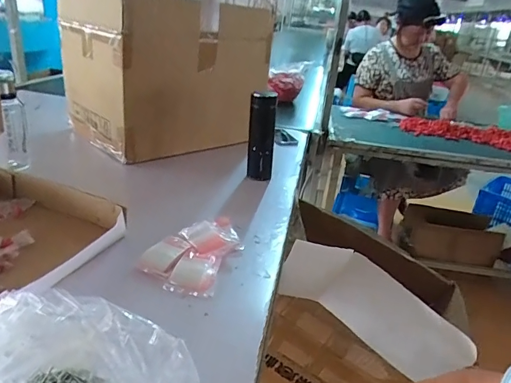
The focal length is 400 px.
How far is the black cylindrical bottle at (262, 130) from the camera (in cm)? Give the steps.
Endpoints: (264, 91), (258, 180)
Real size ~ 22.5 cm
Apparent size = sqrt((264 - 258)**2 + (180 - 91)**2) = 89 px
Depth = focal length * real size / apparent size = 400 * 22.5 / 89 = 101.1 cm
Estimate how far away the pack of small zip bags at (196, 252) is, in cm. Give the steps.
Endpoints: (140, 270), (229, 220)
Real size ~ 17.9 cm
Apparent size = sqrt((229 - 140)**2 + (270 - 220)**2) = 102 px
Depth = focal length * real size / apparent size = 400 * 17.9 / 102 = 70.2 cm
